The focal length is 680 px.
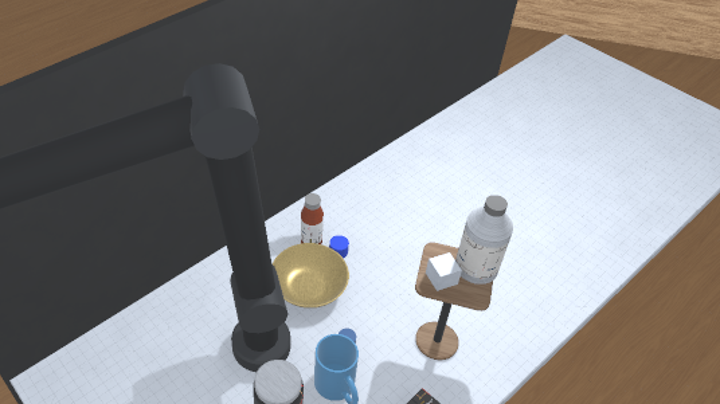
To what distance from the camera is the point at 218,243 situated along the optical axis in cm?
160.0

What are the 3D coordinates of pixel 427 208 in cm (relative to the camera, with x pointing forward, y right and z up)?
(142.4, 13.7, -1.4)

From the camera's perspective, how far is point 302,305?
1187 millimetres

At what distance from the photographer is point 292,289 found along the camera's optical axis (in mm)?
1253

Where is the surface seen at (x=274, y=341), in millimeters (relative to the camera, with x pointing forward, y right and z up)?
(1127, -144, -233)

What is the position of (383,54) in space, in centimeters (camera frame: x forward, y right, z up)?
(164.3, 5.4, 35.8)

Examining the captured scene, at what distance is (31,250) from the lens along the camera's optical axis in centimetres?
118.5

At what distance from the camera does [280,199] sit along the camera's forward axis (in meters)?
1.683

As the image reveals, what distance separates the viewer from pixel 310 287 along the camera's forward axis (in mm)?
1259

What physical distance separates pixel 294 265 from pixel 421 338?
0.270 meters

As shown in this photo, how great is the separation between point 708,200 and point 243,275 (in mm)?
1046

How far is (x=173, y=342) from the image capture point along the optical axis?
3.808 feet

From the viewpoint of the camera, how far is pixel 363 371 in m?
1.157

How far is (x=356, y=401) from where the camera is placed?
105.8 cm
